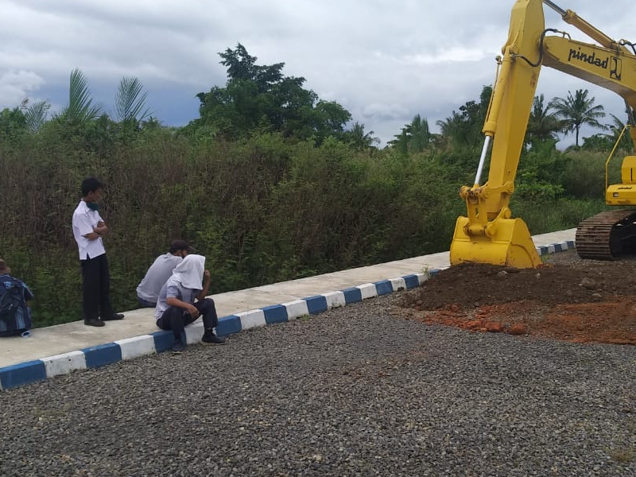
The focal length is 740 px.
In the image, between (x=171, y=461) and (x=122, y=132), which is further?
(x=122, y=132)

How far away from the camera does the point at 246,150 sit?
562 inches

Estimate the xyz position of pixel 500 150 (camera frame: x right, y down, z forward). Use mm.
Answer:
(2597, -1251, 10359)

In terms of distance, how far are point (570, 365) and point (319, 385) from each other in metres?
2.25

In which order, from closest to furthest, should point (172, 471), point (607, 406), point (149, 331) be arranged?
point (172, 471) < point (607, 406) < point (149, 331)

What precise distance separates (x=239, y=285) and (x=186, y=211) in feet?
5.41

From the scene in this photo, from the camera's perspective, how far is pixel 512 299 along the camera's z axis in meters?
9.28

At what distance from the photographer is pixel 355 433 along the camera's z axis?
4778 millimetres

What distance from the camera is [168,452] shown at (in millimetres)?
4597

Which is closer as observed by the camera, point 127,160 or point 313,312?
point 313,312

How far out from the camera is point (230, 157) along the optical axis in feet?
45.9

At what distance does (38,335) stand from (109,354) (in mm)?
1079

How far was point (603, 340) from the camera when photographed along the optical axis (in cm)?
734

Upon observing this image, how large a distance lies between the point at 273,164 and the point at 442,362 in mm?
8512

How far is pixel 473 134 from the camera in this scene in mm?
28609

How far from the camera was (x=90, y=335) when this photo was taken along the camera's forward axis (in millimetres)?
7640

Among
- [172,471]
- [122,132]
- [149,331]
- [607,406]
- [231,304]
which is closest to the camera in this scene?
[172,471]

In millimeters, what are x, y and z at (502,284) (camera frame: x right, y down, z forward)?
(2446, 605, 9645)

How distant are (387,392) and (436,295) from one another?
405 centimetres

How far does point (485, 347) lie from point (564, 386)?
1.41 m

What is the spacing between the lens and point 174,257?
26.4 feet

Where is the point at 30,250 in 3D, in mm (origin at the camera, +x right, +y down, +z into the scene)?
(-4049, 161, 10858)
